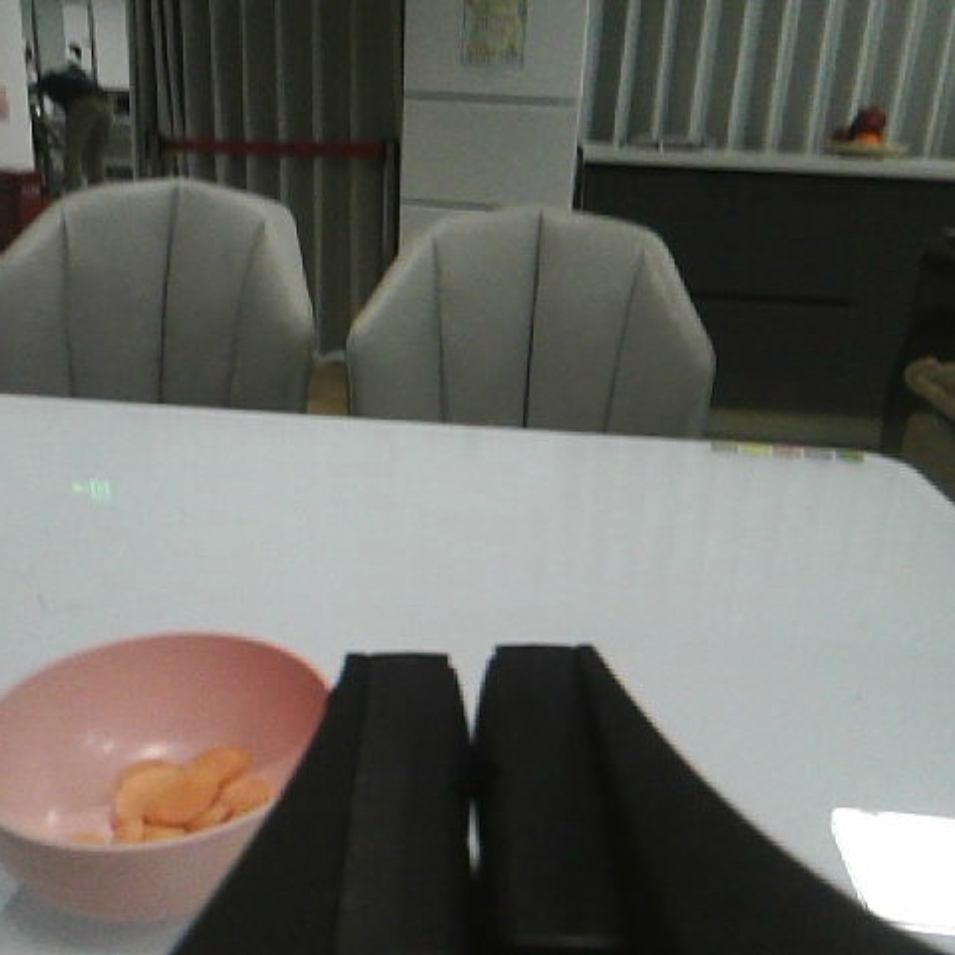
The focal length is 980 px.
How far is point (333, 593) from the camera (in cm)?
59.7
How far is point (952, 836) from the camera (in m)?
0.418
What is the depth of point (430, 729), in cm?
9.4
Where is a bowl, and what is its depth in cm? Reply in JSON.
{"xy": [44, 755], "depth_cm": 37.3}
